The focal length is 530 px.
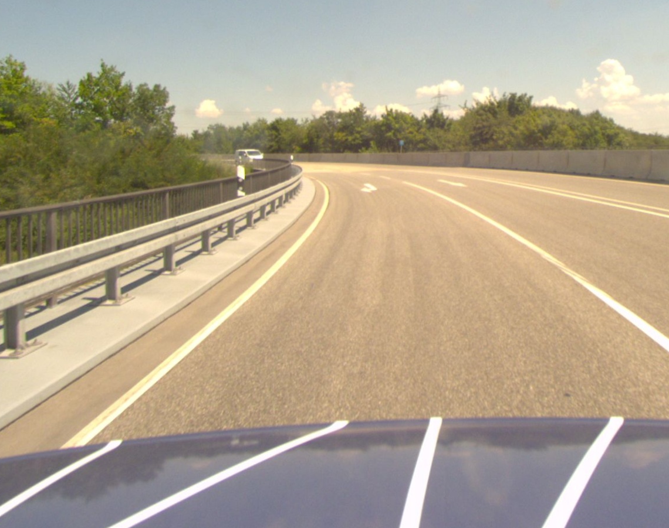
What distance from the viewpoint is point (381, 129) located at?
242ft

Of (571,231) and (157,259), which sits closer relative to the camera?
(157,259)

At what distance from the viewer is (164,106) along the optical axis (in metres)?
51.2

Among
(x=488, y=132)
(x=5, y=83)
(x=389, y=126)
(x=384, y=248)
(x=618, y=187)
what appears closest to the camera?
(x=384, y=248)

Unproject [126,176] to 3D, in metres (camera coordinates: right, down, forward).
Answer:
(-16.41, -7.46, 47.25)

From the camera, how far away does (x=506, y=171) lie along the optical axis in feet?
97.9

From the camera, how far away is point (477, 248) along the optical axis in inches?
345

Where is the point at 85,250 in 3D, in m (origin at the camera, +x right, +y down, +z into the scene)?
(-2.56, -0.21, 6.43)

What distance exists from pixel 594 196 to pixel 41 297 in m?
14.8

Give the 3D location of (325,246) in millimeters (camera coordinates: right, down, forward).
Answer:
(-71, -337, 10030)

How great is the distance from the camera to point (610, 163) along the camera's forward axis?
68.9ft

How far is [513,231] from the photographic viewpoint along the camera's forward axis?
33.2ft

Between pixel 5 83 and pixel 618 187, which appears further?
pixel 5 83

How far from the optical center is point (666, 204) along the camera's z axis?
1243 centimetres

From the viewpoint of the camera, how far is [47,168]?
4833 centimetres

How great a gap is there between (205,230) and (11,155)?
47.1m

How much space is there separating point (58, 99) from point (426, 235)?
217 ft

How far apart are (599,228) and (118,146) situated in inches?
1839

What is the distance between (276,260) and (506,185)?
46.7ft

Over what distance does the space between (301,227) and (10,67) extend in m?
57.5

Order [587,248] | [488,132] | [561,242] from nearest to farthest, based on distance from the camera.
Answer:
[587,248] → [561,242] → [488,132]

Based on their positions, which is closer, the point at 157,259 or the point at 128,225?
the point at 157,259

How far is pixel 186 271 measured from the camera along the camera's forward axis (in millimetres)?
8095
